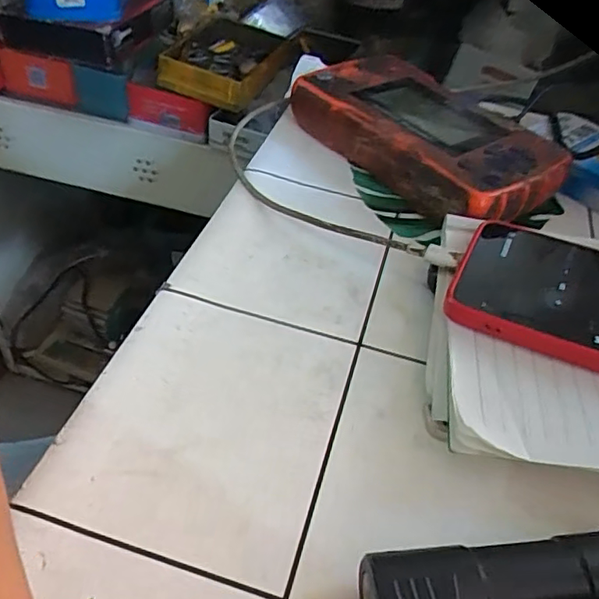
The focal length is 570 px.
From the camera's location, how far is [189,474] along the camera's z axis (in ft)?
0.724

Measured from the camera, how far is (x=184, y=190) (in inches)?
27.64

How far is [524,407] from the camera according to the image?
0.234m

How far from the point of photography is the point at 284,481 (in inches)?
8.79

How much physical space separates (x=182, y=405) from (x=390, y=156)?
0.678 feet

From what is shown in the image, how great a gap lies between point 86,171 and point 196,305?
0.520 metres

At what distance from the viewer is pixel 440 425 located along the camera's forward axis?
0.794 ft

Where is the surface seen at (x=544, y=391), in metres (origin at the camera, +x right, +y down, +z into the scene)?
(0.102, 0.039, 0.239)

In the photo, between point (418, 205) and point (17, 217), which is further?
point (17, 217)

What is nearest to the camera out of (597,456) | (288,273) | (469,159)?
(597,456)

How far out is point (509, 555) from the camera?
189 mm

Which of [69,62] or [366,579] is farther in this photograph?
[69,62]

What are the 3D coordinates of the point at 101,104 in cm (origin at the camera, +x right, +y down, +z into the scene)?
(-24.0, -23.5, 68.9)

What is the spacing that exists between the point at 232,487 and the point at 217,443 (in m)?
0.020

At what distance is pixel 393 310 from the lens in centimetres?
30.0

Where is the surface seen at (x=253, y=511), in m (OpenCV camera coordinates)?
(-0.017, 0.079, 0.213)

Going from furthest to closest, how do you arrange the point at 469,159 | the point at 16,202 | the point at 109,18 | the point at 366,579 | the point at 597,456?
the point at 16,202 → the point at 109,18 → the point at 469,159 → the point at 597,456 → the point at 366,579

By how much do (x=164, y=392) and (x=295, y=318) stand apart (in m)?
0.075

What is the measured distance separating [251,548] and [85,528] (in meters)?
0.059

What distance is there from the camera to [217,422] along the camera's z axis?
0.778 ft

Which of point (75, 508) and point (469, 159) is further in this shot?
point (469, 159)

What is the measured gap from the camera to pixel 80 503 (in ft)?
0.678

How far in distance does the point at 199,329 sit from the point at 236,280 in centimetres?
3.8
